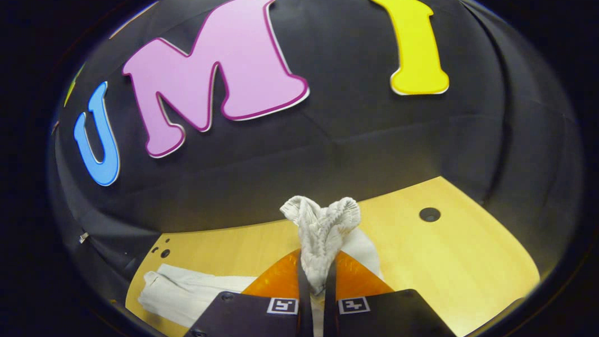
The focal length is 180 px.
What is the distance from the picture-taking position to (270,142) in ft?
1.134

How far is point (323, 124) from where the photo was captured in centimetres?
33.0

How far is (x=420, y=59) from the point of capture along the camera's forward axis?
23.9 cm

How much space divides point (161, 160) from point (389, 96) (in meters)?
0.534

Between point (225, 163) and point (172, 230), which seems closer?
point (225, 163)

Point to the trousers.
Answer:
(178, 296)

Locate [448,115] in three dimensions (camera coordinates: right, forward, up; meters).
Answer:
(0.370, 0.319, 0.157)

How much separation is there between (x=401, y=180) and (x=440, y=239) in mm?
227

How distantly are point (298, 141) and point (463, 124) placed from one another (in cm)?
46.6

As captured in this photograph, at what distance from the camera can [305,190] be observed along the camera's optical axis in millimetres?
436

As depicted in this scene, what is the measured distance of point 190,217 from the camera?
0.496 m

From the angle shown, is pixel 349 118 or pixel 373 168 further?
pixel 373 168

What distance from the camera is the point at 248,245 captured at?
441 millimetres

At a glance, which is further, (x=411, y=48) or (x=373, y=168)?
(x=373, y=168)

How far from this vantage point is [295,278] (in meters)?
0.082

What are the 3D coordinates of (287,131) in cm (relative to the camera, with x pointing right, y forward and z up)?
(-2.2, 33.3, 8.0)

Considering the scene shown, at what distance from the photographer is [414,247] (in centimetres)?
27.4

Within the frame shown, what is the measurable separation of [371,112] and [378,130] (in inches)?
1.95
